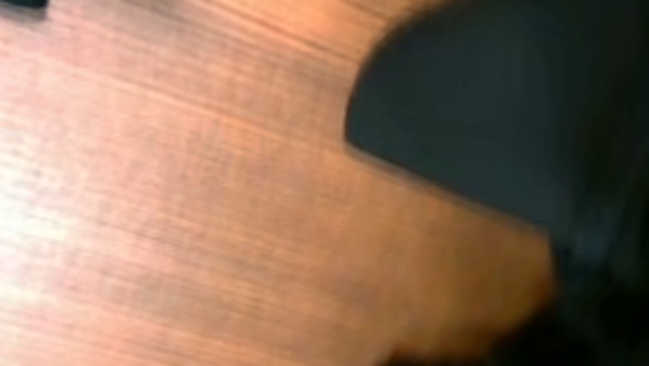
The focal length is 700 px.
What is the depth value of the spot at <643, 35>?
6.0 inches
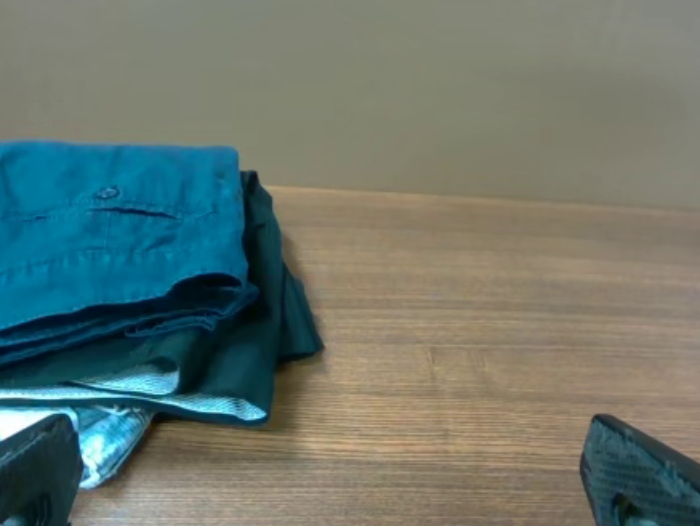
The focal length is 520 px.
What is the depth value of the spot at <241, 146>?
23.5 inches
